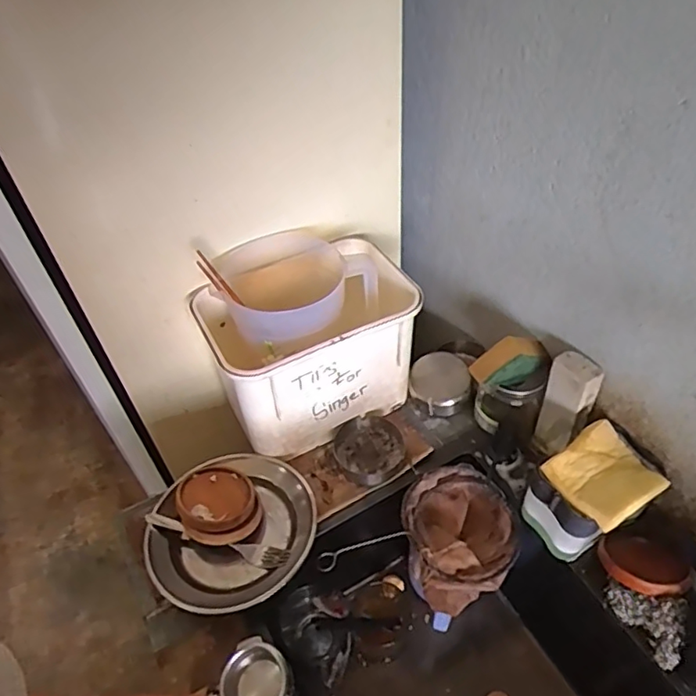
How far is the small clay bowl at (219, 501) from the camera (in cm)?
71.2
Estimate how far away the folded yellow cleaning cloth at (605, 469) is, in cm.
63.0
